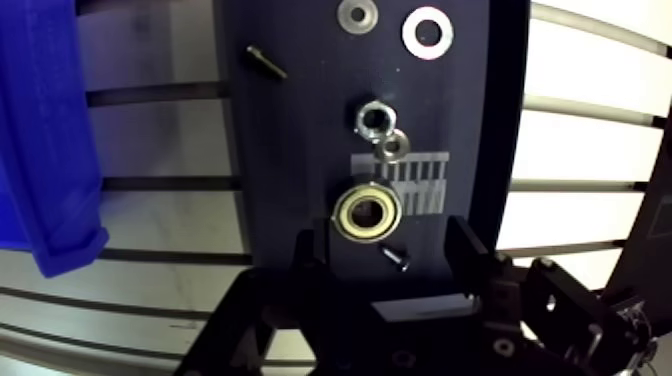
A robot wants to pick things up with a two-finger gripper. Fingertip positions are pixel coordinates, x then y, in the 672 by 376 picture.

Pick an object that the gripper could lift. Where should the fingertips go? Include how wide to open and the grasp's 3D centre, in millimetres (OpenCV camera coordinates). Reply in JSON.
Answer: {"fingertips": [[316, 219], [417, 191]], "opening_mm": 54, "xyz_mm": [23, 7, 196]}

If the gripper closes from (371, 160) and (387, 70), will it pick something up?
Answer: Yes

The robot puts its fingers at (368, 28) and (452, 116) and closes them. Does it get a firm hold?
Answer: No

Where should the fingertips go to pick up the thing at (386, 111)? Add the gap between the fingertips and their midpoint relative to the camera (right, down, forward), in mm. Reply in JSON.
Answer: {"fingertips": [[334, 137], [410, 93]], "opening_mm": 41, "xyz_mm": [23, -35, 174]}

